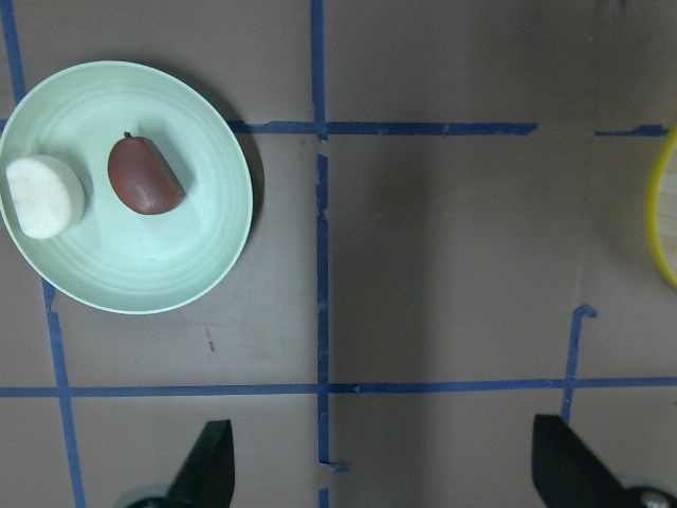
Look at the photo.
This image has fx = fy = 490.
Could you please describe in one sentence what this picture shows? A pale green plate holding a white rounded object and a reddish-brown object sits on a brownish-grey surface marked with a grid of blue tape, with part of a yellow-rimmed object at the right edge and dark gripper fingers at the bottom.
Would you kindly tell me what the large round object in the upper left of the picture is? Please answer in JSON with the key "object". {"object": "plate"}
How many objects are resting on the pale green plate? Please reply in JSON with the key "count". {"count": 2}
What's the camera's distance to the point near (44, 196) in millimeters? Roughly 376 millimetres.
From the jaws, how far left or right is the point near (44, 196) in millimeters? Left by 242 millimetres.
